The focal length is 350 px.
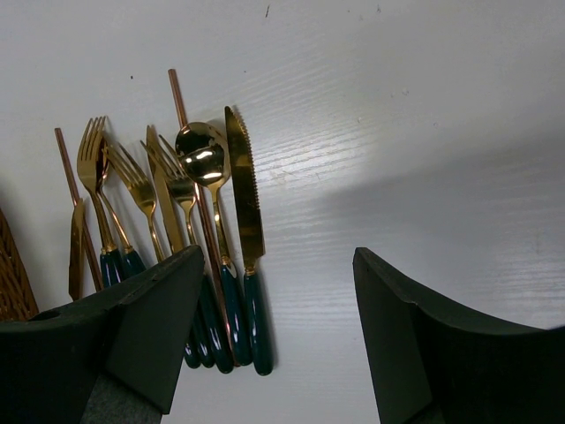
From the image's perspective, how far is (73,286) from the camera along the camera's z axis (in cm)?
33.1

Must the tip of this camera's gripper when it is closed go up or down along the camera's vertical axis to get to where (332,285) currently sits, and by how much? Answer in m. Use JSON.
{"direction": "down", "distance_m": 0.032}

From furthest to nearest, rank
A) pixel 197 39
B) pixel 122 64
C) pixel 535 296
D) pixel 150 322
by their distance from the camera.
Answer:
pixel 122 64 → pixel 197 39 → pixel 535 296 → pixel 150 322

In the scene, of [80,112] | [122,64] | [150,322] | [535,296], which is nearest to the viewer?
[150,322]

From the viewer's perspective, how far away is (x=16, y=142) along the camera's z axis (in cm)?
32.2

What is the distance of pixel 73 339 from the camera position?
62 mm

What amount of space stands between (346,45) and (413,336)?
0.564ft

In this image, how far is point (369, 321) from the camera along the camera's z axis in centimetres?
11.8

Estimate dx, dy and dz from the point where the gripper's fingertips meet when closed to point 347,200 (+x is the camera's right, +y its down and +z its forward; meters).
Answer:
(0.041, -0.024, 0.067)

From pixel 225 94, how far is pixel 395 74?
4.33 inches

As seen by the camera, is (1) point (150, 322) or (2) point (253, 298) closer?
(1) point (150, 322)

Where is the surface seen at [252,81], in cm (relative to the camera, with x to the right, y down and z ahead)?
(-2.5, -8.2, 22.3)

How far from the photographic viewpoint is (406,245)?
0.687 ft

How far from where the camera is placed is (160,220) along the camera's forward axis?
0.277m

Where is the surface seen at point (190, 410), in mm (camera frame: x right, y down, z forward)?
(-92, 184, 314)

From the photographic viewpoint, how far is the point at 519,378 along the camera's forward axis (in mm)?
46

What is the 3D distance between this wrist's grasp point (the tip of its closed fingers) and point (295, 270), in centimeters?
9.6

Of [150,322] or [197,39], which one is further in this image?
[197,39]

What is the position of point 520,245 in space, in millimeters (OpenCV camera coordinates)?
(125, 19, 186)

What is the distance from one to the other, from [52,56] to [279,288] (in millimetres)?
264

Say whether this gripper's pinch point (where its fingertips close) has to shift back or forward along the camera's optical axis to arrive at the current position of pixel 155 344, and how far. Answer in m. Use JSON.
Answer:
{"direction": "back", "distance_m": 0.051}

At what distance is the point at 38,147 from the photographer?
1.025 ft

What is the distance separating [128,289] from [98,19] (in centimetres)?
25.2

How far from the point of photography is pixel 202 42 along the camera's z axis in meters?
0.230

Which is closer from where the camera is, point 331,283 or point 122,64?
point 331,283

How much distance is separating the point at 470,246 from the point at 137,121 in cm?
24.6

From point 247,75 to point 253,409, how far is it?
26.0 centimetres
